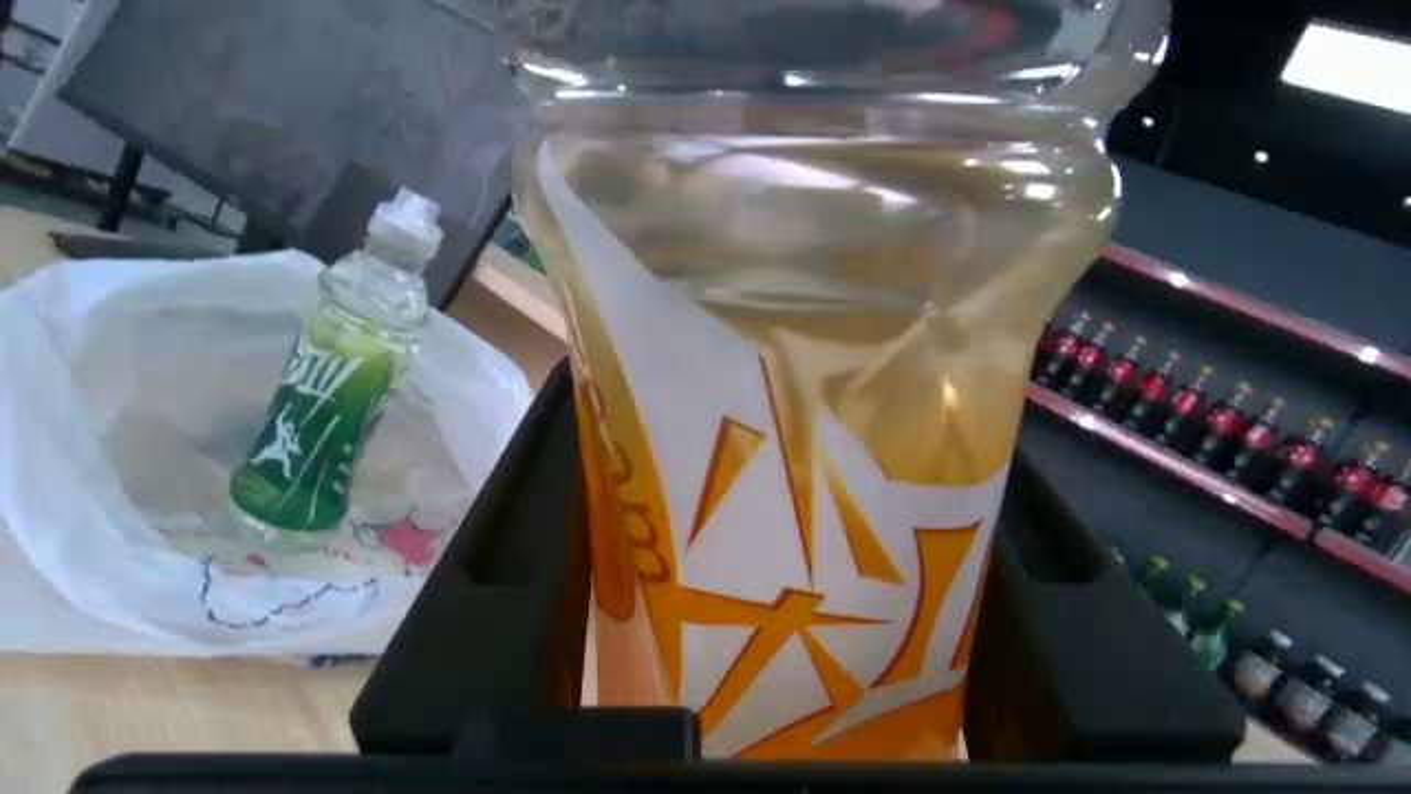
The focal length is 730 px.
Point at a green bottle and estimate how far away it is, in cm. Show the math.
Pixel: (329, 398)
Opposite edges: (269, 542), (418, 195)
Span in the image = √((418 − 269)² + (542 − 195)²) = 378 px
Actual span ≈ 23.0 cm
Distance from the camera = focal length × actual span ÷ span in the image = 730 × 23.0 ÷ 378 = 44.4 cm
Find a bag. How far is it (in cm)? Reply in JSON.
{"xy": [133, 508], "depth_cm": 40.3}
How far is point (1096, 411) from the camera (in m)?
1.76
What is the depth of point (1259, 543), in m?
1.62
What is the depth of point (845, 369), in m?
0.07
